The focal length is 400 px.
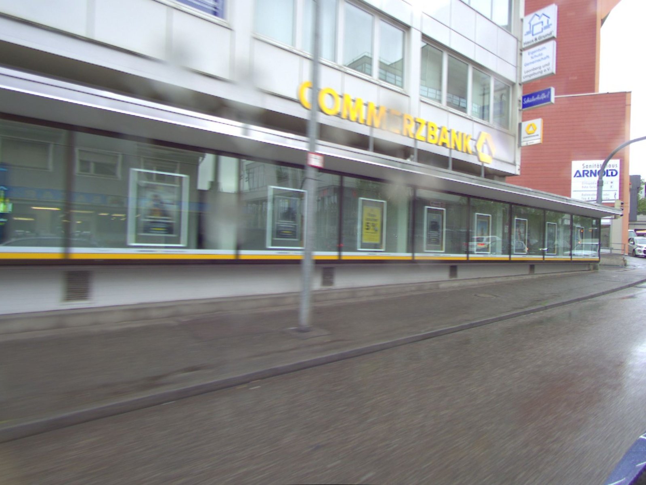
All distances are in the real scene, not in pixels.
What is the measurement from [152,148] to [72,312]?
9.23ft

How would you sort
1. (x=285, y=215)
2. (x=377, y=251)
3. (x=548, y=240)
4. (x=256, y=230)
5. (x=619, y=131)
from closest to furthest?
(x=285, y=215)
(x=256, y=230)
(x=377, y=251)
(x=548, y=240)
(x=619, y=131)

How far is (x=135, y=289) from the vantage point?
693 centimetres

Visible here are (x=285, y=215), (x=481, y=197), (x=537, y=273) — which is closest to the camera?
(x=285, y=215)

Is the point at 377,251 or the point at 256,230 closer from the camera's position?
the point at 256,230

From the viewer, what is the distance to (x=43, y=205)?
6805 mm

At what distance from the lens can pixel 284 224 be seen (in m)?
8.52

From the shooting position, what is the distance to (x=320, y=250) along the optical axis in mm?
10274

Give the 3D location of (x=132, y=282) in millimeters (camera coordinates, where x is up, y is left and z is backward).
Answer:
(-651, 3243, -6920)

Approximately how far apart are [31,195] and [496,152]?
12.5m

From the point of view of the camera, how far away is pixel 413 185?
1043 centimetres

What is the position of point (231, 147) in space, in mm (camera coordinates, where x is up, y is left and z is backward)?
(1675, 1658, -7350)

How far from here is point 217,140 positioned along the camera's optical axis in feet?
23.0

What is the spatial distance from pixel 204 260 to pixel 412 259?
553 centimetres

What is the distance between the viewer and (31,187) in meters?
6.73

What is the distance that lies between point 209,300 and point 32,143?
12.6 ft

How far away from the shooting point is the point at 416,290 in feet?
34.4

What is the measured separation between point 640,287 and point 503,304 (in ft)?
24.1

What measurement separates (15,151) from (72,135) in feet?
4.80

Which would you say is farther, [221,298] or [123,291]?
[221,298]

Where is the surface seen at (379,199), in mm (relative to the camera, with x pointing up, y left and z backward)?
(1053, -1438, -10181)

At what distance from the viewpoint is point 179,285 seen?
7394 mm

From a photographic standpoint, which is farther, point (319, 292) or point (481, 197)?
point (481, 197)
